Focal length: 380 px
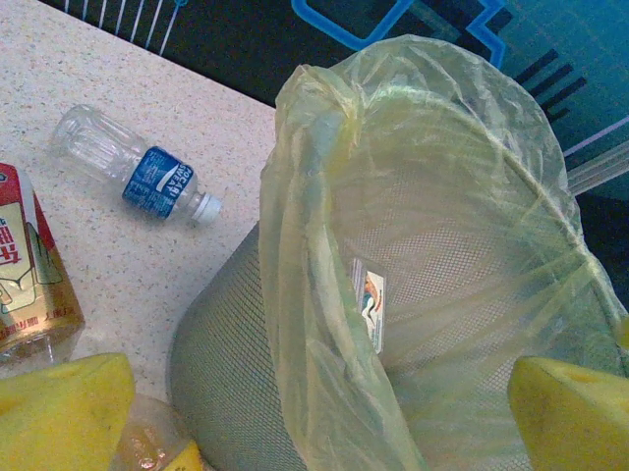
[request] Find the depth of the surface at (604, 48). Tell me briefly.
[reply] Estimated at 53.7 centimeters.
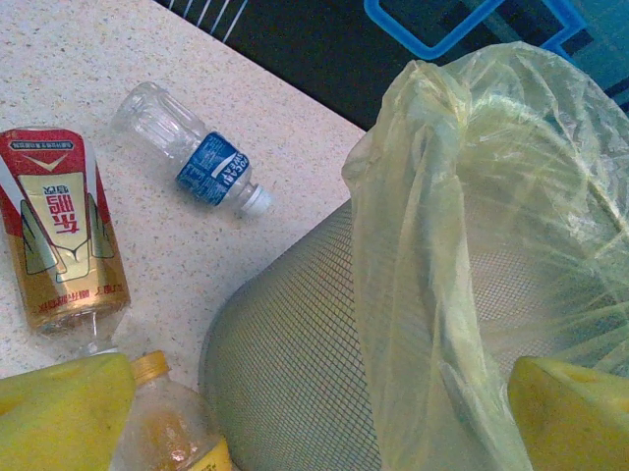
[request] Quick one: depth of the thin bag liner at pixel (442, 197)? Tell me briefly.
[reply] About 11.9 centimeters from the camera.
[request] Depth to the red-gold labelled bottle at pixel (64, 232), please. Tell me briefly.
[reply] Maybe 25.7 centimeters.
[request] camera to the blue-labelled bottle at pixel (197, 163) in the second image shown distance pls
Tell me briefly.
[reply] Close to 35.2 centimeters.
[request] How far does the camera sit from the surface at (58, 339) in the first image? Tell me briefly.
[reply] Its depth is about 27.4 centimeters.
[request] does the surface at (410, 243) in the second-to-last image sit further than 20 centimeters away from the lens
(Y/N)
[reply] Y
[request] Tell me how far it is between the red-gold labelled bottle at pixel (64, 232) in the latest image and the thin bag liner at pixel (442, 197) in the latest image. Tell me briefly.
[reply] I'd say 25.1 centimeters.
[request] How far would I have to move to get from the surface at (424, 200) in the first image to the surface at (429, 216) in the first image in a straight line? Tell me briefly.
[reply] Close to 1.8 centimeters.
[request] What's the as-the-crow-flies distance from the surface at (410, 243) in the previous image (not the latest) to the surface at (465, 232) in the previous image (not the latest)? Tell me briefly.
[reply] It comes to 5.3 centimeters.
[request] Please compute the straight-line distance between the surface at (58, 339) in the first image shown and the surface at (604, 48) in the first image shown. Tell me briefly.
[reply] Around 73.6 centimeters.
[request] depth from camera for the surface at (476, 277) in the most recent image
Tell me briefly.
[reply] Looks like 35.0 centimeters.
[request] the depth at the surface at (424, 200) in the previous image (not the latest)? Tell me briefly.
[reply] It's 32.7 centimeters away.
